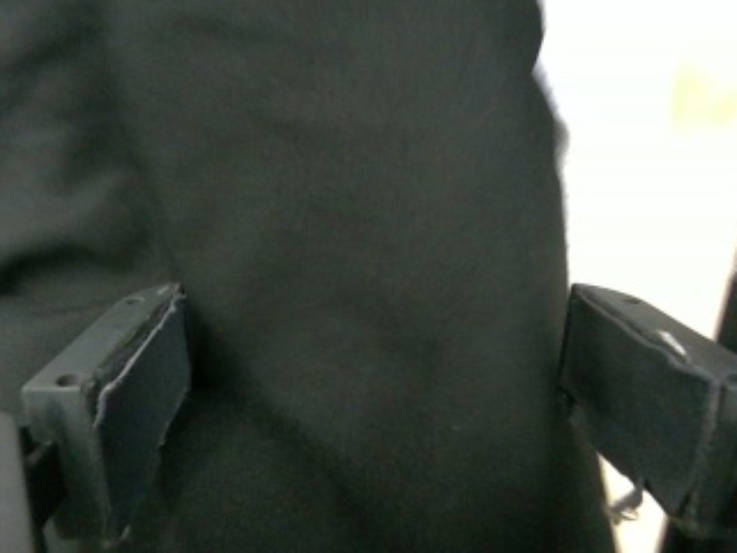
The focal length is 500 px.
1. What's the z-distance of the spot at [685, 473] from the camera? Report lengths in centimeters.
I'd say 7.4 cm.
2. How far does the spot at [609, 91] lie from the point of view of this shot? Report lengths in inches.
Depth: 8.7 in.
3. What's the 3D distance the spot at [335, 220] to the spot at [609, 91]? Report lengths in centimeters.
It comes to 14.8 cm.
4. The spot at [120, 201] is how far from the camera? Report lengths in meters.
About 0.156 m.
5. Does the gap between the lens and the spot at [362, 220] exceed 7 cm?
yes
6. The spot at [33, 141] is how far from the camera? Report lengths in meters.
0.158 m from the camera.
